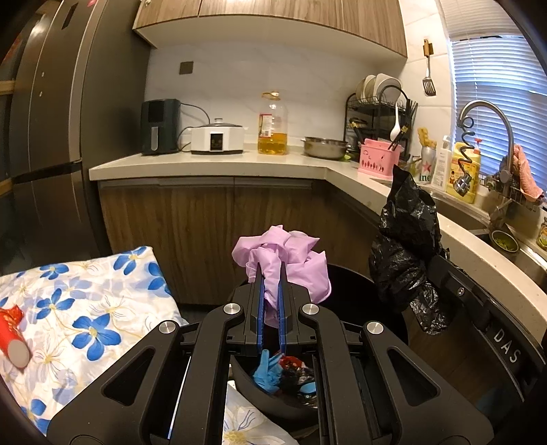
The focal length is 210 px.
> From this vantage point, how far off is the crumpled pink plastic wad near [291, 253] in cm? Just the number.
12.8
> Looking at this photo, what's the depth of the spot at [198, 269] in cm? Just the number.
87.1
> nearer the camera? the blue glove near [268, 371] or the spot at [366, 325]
spot at [366, 325]
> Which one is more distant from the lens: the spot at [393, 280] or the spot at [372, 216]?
spot at [372, 216]
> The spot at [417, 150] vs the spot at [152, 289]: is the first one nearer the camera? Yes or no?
No
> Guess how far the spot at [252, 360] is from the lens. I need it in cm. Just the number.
31.3
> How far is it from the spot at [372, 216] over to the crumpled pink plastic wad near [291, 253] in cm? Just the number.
44.8
